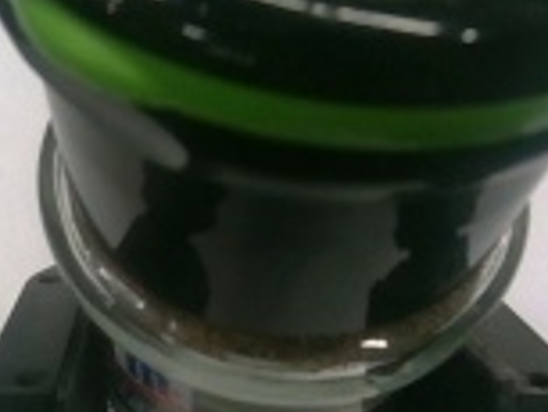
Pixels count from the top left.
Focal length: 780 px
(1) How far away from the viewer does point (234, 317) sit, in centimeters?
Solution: 6.2cm
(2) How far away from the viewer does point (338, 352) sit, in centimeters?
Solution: 6.4cm
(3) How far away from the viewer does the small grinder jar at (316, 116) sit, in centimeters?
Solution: 4.3cm
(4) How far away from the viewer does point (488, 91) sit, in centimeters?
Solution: 4.3cm
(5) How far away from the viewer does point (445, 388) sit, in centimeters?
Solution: 8.5cm
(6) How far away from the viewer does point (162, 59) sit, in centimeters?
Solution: 4.2cm
